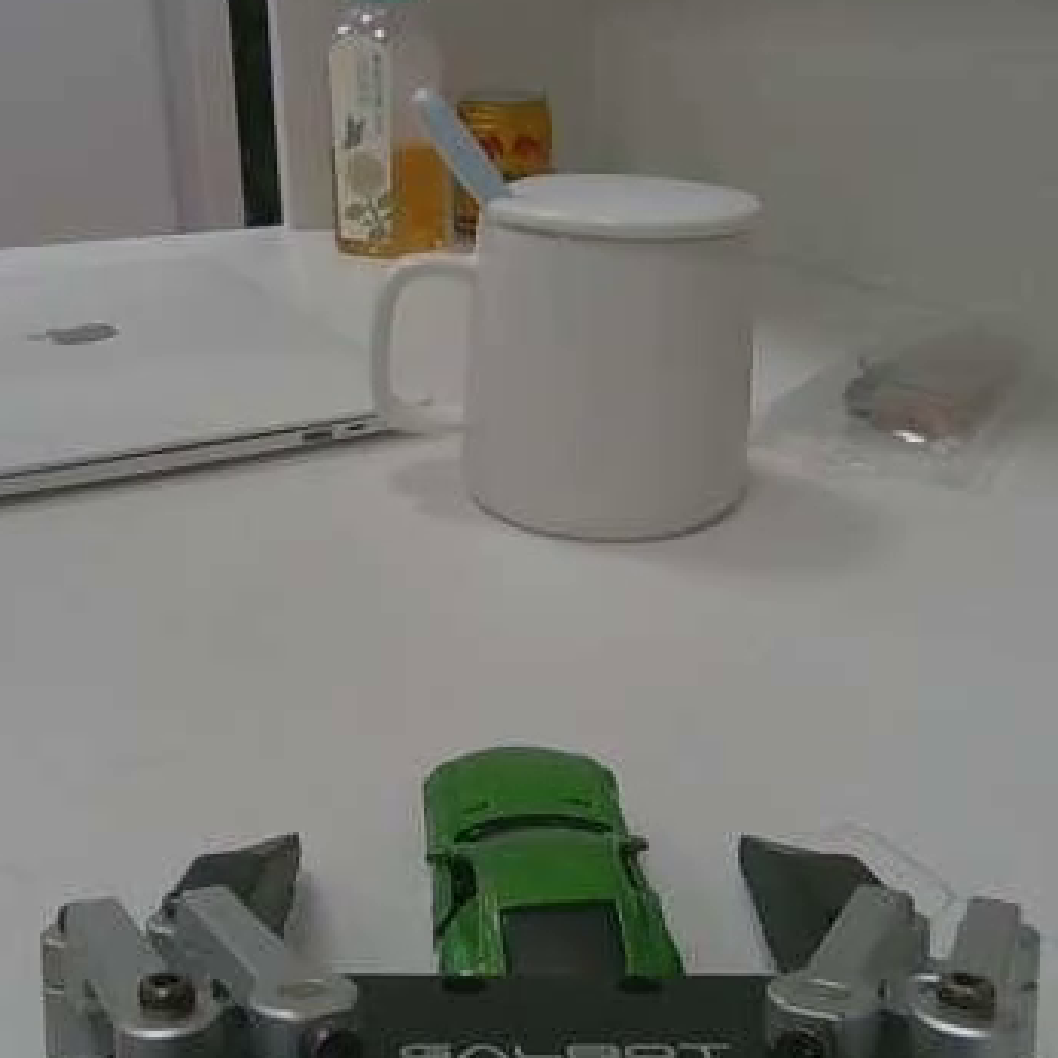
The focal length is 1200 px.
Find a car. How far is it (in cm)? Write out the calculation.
Position in the image: (547, 858)
Edge pixels: (432, 871), (642, 859)
Size in pixels = √((642 − 432)² + (871 − 859)²) = 210 px
Physical size ≈ 3.5 cm
Distance = focal length × physical size ÷ size in pixels = 1200 × 3.5 ÷ 210 = 20.0 cm
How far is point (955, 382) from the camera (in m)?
0.45
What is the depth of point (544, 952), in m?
0.18
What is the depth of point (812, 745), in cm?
26.8
